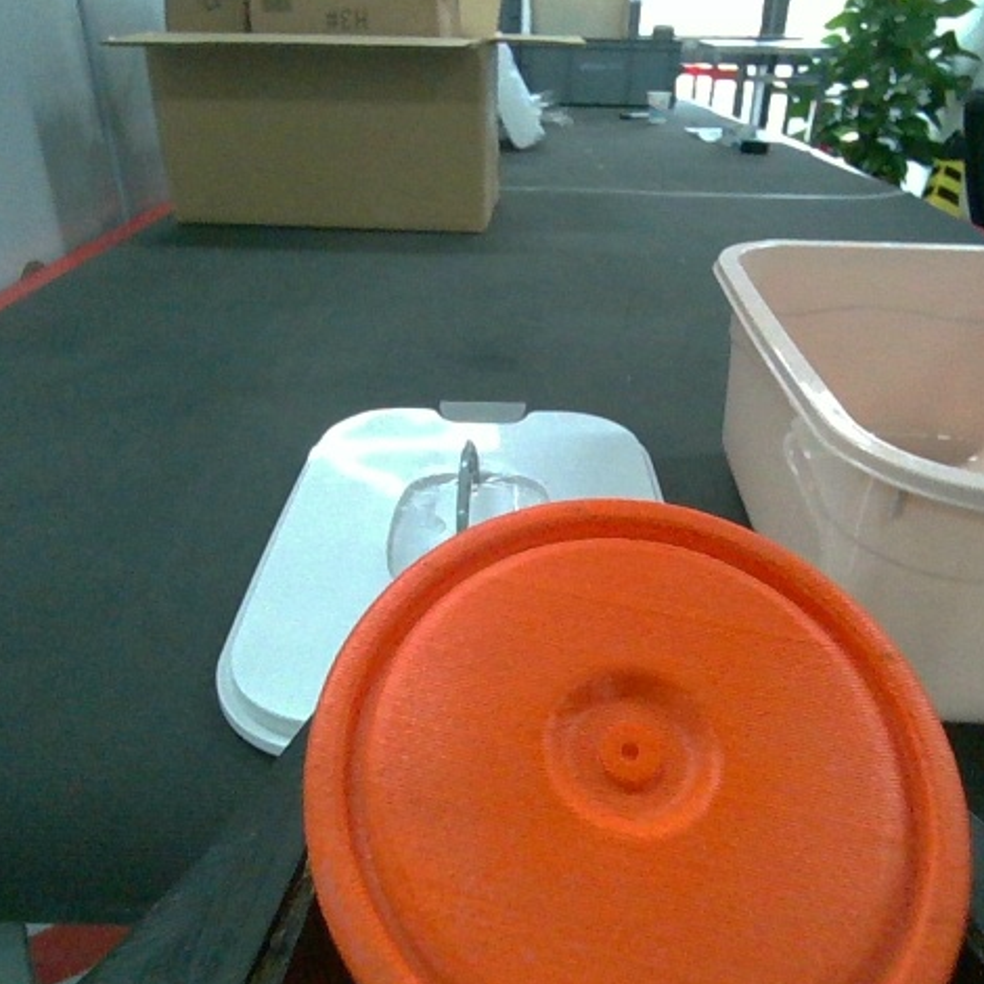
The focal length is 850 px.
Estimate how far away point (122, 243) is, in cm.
113.9
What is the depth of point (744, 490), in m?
0.520
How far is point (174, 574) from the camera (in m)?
0.487
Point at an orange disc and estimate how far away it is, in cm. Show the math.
Position in the image: (622, 754)
Endpoints: (310, 747), (947, 747)
Span in the image = 947 - 310 = 637 px
True span ≈ 4.9 cm
Distance = focal length * true span / span in the image = 850 * 4.9 / 637 = 6.5 cm
